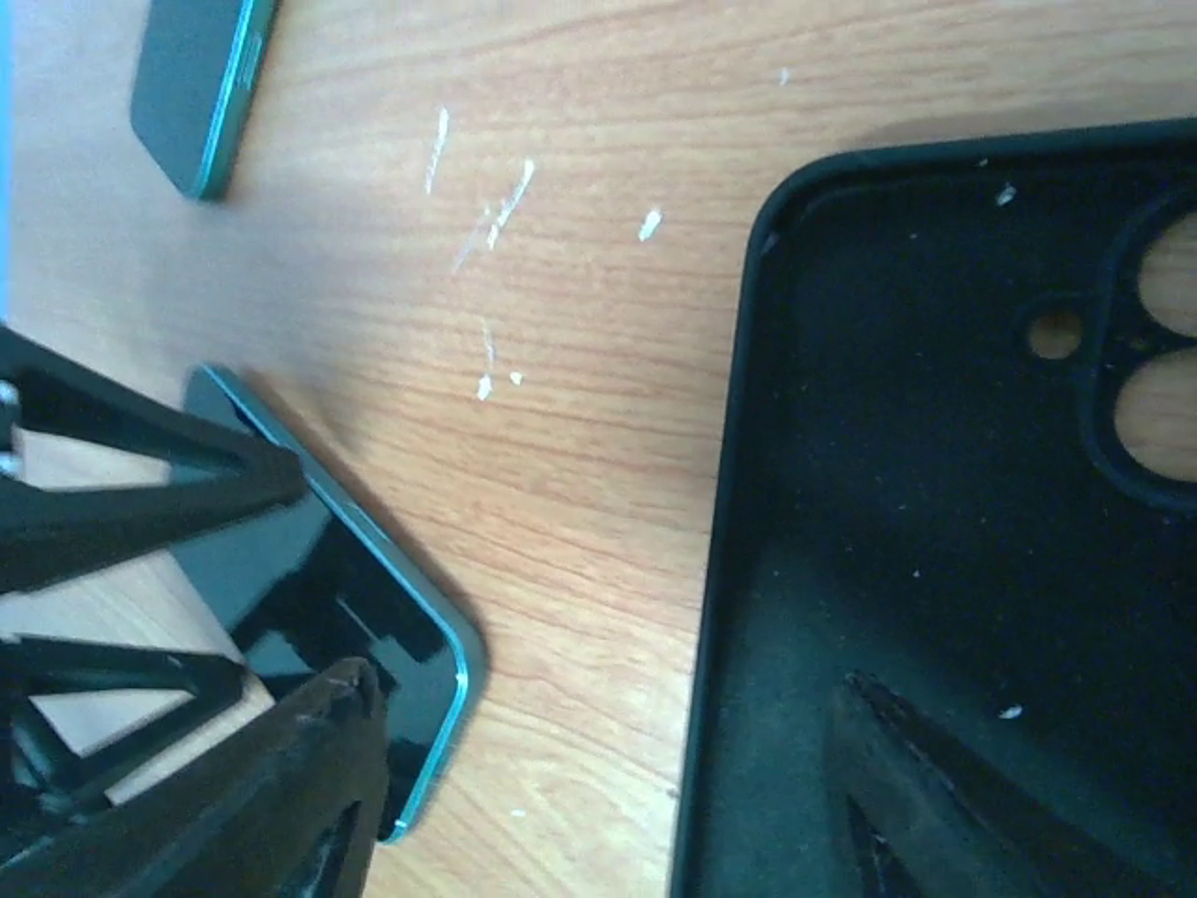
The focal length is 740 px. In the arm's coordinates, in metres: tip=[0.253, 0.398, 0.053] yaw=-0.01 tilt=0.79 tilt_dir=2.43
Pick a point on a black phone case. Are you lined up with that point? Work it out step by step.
Black phone case: at (941, 524)
Spot straight below the gripper: (741, 635)
Offset right in the image ~ 0.032 m
Offset up in the image ~ 0.020 m
Image right, in the arm's axes = (cos(yaw), sin(yaw)) = (cos(-0.01), sin(-0.01)) = (1.000, -0.010)
Image up, in the arm's axes = (-sin(yaw), cos(yaw)) = (0.010, 1.000)
Move = offset right * image right + offset up * image up = 0.032 * (1.000, -0.010) + 0.020 * (0.010, 1.000) = (0.032, 0.020) m
Goal = tip + move = (0.253, 0.398) + (0.032, 0.020) = (0.285, 0.418) m
Length of the move = sqrt(0.032**2 + 0.020**2) = 0.038 m
Lined up (within 0.02 m)? 0.038 >= 0.02, so no
